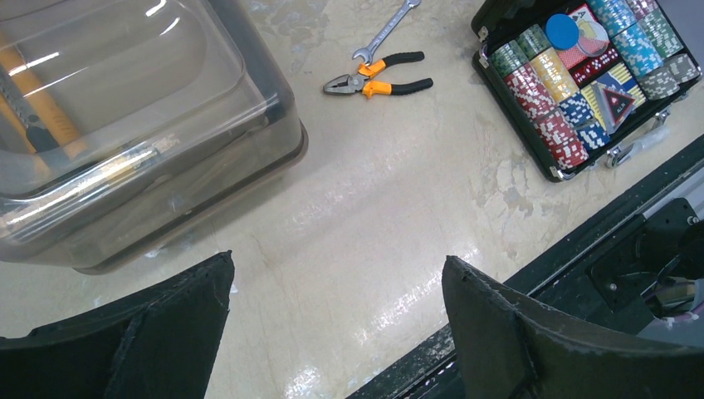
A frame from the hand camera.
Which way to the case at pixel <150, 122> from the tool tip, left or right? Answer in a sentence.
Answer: To line up with the case at pixel <150, 122>, the gripper must shift left.
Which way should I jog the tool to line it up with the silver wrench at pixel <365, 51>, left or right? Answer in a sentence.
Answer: From the hand's current position, the silver wrench at pixel <365, 51> is to the right.
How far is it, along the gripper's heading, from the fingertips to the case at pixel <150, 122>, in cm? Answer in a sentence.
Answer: Moving straight along its axis, the tool tip reaches the level of the case at pixel <150, 122> after 9.2 cm.
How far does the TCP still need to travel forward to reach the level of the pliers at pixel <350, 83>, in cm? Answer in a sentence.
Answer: The approach-axis offset between the TCP and the pliers at pixel <350, 83> is 32.3 cm.
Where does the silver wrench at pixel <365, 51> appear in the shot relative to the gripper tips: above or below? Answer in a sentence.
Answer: The silver wrench at pixel <365, 51> appears above the gripper tips in the shot.
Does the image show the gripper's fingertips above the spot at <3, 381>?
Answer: Yes.
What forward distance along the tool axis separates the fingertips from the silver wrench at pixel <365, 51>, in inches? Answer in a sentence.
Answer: Ignoring sideways offset, the silver wrench at pixel <365, 51> is ahead of the fingertips along the gripper's pointing direction by 14.5 in.
